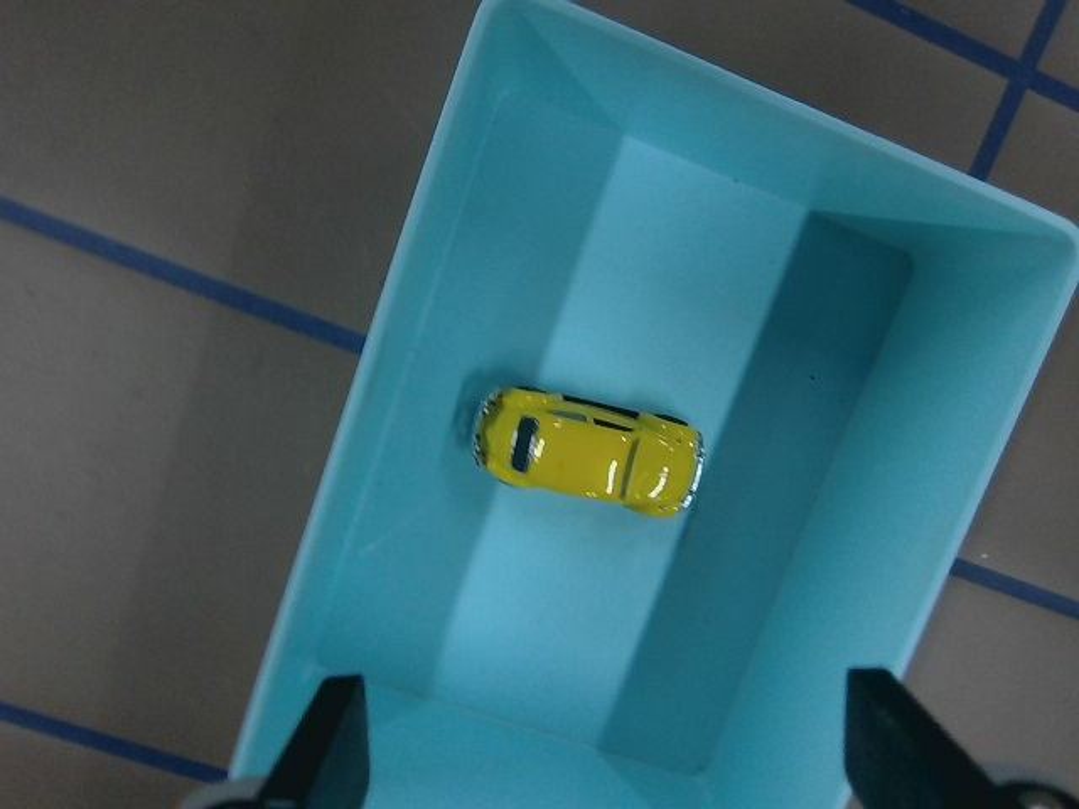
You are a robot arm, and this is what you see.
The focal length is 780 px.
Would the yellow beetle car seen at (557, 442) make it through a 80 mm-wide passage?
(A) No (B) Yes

(B) Yes

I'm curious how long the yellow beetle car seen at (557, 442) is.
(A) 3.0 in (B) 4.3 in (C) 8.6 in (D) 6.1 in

(B) 4.3 in

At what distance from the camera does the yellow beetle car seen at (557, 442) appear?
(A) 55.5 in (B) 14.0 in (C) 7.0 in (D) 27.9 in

(B) 14.0 in

